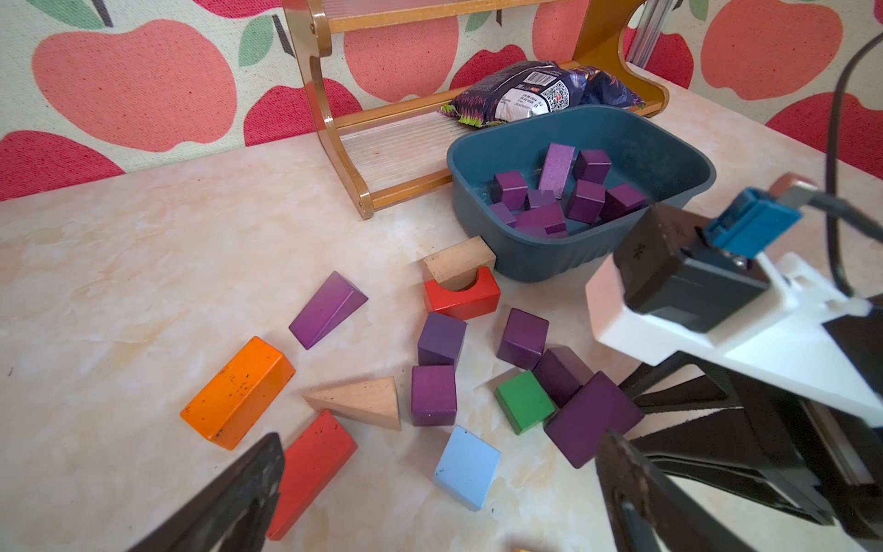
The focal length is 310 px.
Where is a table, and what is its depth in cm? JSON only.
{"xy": [143, 286], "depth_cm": 28.3}
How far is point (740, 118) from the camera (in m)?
0.492
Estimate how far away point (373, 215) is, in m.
0.345
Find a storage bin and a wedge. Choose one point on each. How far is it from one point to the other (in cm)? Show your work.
Storage bin: at (535, 260), depth: about 25.5 cm
Wedge: at (327, 308), depth: about 25.4 cm
Difference in the image plane: about 17.5 cm
Depth difference = 25.5 - 25.4 = 0.1 cm
Total distance = sqrt(difference in the image plane^2 + depth difference^2) = sqrt(17.5^2 + 0.1^2) = 17.5 cm
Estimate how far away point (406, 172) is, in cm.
39.3
